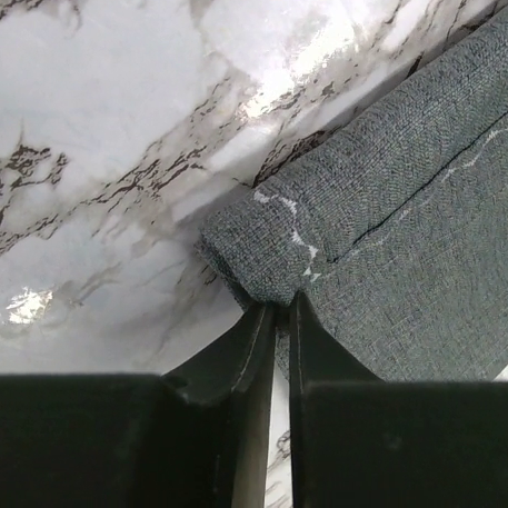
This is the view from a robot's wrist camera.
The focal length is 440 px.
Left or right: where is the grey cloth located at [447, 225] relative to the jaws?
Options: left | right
right

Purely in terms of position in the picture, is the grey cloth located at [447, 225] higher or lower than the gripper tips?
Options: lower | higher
higher

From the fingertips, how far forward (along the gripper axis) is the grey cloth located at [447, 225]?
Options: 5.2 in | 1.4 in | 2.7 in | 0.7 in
1.4 in

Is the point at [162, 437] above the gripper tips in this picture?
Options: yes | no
no

